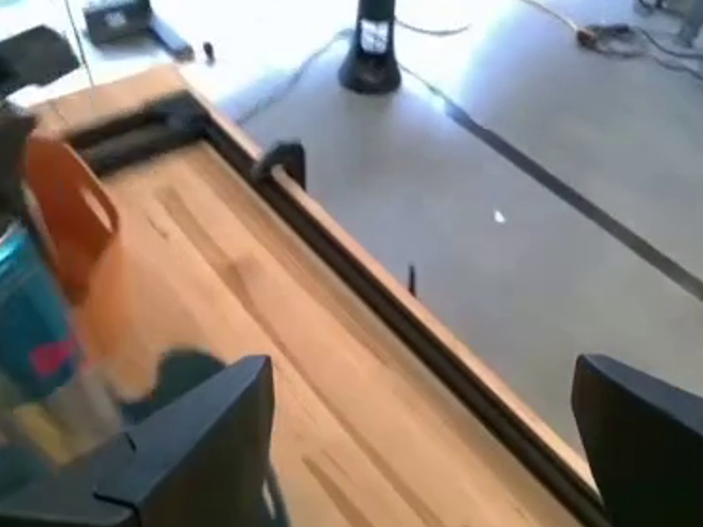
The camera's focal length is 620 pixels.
The estimated depth of the spot at pixel column 194, row 211 from the camera is six hundred seventy-four millimetres.
The camera is separated from the spot at pixel column 126, row 126 by seven hundred forty-two millimetres.
The distance from the spot at pixel column 652, row 491 to the spot at pixel column 150, row 433 is sixty-five millimetres.
The distance between the camera and the spot at pixel column 150, row 433 comes out to seventy-four millimetres.
The vector from the spot at pixel column 194, row 211 to the spot at pixel column 165, row 141 has a length of one hundred twelve millimetres.
From the viewpoint of this photo, the spot at pixel column 165, row 141 is seven hundred twenty-seven millimetres away.
